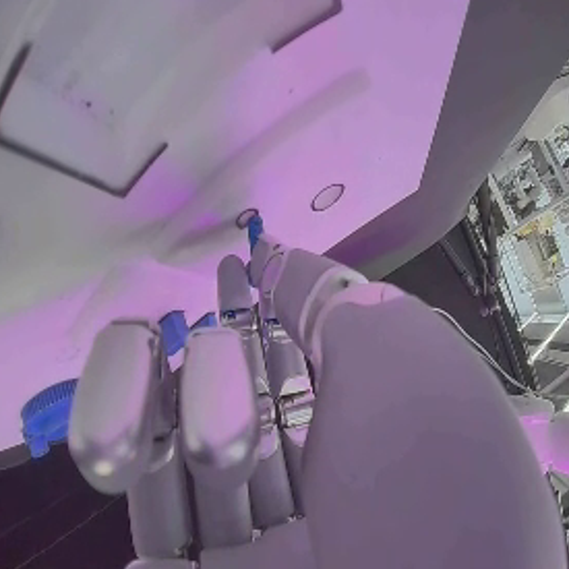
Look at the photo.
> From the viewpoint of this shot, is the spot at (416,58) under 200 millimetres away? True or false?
true
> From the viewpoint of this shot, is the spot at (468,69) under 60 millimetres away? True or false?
false
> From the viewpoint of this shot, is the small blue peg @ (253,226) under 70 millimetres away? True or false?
false
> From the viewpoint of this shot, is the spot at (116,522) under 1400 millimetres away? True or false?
true
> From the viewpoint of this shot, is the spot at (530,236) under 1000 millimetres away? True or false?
false
